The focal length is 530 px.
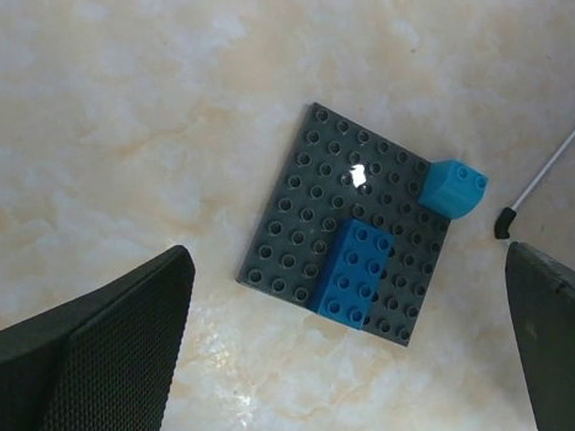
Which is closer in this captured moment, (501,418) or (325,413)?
(325,413)

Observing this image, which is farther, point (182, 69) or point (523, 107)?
point (523, 107)

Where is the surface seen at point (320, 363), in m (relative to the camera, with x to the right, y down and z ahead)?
(0.023, 0.099, 0.360)

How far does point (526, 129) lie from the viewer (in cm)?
40.9

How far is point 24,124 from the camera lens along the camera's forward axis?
0.315 metres

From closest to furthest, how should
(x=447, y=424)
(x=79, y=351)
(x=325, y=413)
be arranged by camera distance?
(x=79, y=351) → (x=325, y=413) → (x=447, y=424)

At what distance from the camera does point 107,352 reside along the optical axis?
0.332ft

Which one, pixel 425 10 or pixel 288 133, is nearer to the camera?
pixel 288 133

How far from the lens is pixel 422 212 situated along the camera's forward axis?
1.205ft

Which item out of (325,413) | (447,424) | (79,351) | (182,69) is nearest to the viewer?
(79,351)

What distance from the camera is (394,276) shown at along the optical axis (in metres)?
0.364

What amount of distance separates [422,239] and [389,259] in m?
0.029

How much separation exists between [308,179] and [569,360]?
0.844ft

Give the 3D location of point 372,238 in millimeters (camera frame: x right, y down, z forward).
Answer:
(55, 14, 338)

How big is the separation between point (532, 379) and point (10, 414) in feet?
0.347

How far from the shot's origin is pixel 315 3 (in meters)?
0.362

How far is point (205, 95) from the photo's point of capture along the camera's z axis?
341 millimetres

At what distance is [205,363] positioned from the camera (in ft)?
1.115

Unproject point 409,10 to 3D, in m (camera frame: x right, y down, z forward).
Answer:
(0.091, -0.153, 0.382)

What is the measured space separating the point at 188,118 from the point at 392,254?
160 mm

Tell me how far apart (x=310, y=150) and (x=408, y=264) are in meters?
0.104

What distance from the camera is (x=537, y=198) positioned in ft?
1.348

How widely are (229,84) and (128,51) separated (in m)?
0.063
